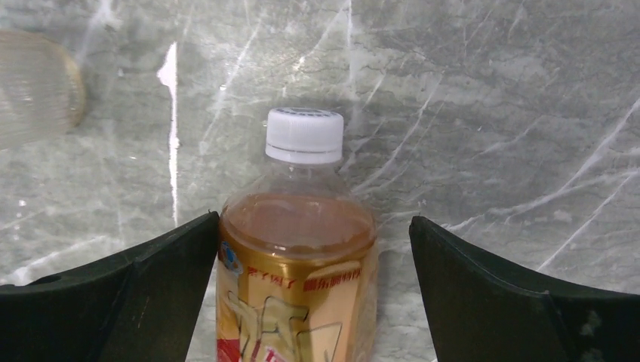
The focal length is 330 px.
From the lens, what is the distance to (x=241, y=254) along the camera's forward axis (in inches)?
4.96

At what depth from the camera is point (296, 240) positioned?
125 millimetres

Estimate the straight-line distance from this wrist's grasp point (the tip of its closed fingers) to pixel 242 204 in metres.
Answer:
0.03

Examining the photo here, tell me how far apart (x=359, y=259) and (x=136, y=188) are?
0.446ft

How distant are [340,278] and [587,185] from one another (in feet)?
0.41

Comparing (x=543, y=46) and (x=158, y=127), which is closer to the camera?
(x=543, y=46)

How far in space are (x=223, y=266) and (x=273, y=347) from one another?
0.124ft

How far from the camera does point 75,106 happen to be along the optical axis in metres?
0.17

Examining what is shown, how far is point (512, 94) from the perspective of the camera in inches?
5.59

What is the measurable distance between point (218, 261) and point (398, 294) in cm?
10.4

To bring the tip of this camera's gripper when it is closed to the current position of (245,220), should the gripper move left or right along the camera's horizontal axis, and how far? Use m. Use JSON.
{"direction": "left", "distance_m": 0.027}

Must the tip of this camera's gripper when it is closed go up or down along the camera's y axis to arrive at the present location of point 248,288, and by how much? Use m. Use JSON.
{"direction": "down", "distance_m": 0.023}

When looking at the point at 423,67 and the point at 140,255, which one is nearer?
the point at 140,255

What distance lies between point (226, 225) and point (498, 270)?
10.0cm

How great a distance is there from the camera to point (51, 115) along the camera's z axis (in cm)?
16.9

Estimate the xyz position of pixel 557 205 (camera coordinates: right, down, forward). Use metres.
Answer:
(0.112, 0.013, 0.157)

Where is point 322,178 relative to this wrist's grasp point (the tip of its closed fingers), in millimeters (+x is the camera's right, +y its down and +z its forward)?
(4, -19, 4)

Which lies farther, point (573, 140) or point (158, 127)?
point (158, 127)

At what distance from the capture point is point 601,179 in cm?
14.9

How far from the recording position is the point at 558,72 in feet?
0.45

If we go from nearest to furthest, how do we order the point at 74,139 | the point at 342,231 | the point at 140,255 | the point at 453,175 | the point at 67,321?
the point at 67,321, the point at 140,255, the point at 342,231, the point at 453,175, the point at 74,139

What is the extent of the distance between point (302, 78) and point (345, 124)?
0.095 ft

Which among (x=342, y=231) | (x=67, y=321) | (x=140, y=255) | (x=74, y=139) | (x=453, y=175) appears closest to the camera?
(x=67, y=321)

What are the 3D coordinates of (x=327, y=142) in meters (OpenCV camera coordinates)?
(0.001, -0.016, 0.139)

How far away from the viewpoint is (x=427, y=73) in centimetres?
14.4

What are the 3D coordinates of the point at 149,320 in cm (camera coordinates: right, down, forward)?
(-5.0, 4.0, 9.2)

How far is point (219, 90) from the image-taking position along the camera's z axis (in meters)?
0.16
